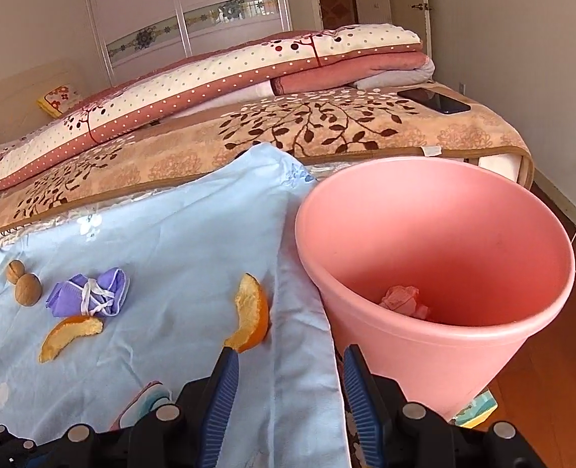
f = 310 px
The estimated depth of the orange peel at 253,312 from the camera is 18.7 cm.
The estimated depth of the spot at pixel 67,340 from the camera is 20.8 cm.
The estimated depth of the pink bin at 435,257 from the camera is 33.2 cm.
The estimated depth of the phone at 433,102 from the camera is 50.9 cm.
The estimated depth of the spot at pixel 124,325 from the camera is 22.1 cm.
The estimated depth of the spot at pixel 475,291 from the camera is 30.5 cm.
